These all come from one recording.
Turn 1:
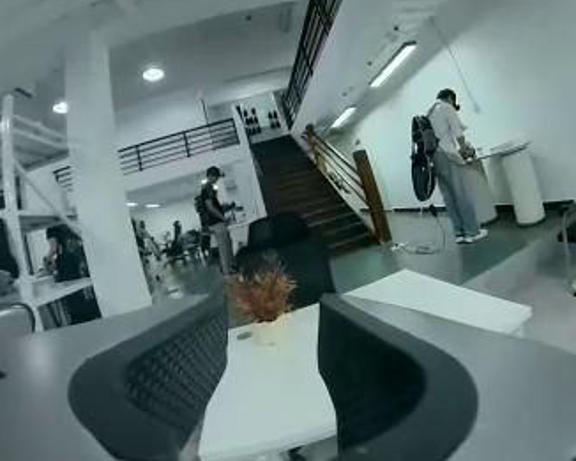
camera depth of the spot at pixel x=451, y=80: 2.69 metres.
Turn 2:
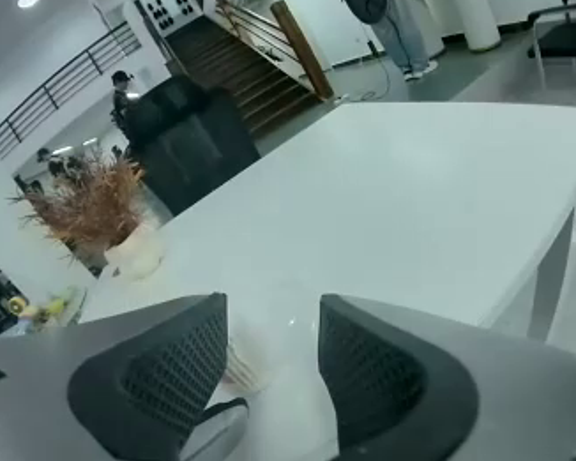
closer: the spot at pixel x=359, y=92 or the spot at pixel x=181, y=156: The spot at pixel x=181, y=156.
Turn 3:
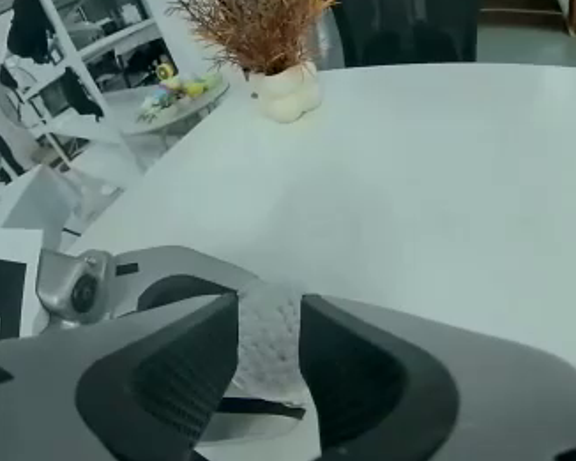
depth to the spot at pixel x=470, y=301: 0.18 metres.
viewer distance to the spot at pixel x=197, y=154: 0.41 metres.
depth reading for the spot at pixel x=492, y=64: 0.36 metres.
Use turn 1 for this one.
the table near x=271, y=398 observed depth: 0.62 metres.
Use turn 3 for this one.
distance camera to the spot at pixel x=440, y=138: 0.29 metres.
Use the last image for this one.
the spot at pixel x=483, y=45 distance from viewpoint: 1.38 metres.
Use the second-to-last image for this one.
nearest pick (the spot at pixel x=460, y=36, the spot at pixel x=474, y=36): The spot at pixel x=474, y=36.
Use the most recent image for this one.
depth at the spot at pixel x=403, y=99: 0.36 metres.
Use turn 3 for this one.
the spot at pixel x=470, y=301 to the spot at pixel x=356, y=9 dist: 0.88 metres.
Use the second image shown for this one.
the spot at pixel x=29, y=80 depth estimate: 3.77 metres.
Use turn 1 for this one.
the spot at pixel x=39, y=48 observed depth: 1.14 metres.
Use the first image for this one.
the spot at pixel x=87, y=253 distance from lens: 1.30 metres.
